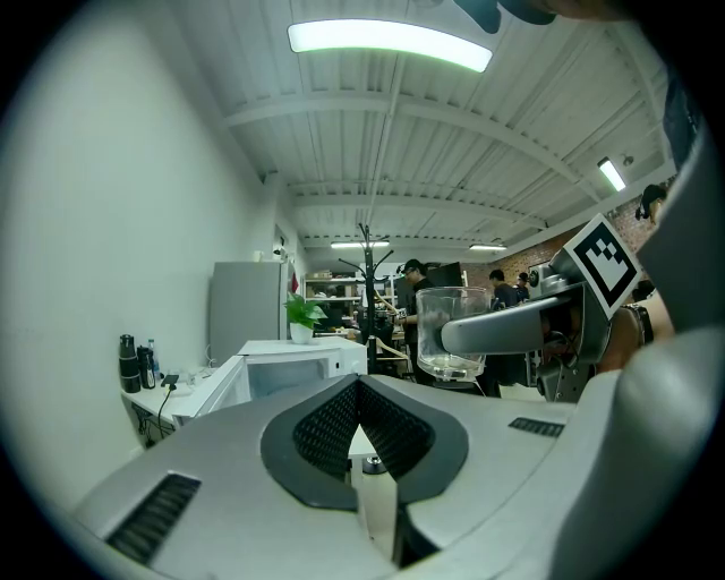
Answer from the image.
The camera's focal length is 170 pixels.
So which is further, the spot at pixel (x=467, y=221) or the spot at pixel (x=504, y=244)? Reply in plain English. The spot at pixel (x=504, y=244), I'd say.
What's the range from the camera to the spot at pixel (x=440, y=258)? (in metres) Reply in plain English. About 4.10 meters from the camera.
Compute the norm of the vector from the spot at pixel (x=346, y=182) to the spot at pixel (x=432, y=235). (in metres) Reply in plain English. My estimate is 2.53 meters.
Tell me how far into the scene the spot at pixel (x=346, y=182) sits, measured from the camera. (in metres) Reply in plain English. 2.16 meters.
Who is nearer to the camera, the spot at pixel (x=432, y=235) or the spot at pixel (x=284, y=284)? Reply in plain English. Going with the spot at pixel (x=284, y=284).
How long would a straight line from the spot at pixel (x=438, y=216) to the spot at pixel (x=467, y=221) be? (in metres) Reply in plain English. Around 0.71 meters, point to point.
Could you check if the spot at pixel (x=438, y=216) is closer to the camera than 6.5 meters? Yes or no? Yes
